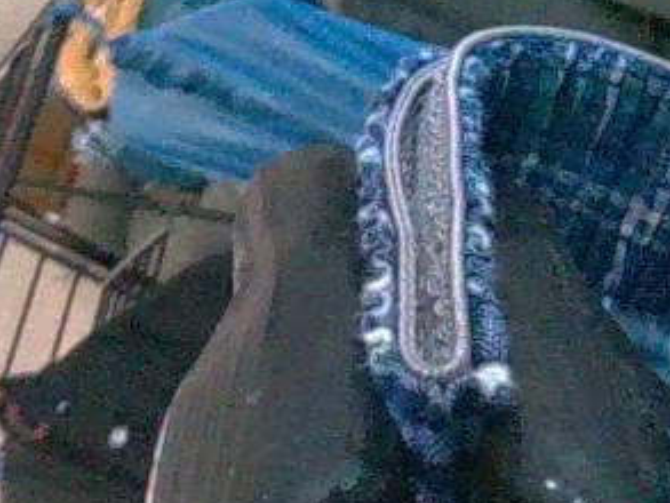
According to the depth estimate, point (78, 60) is 135.7 centimetres from the camera.
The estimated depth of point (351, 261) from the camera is 7.1 centimetres.
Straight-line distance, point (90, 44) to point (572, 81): 133.4 centimetres.
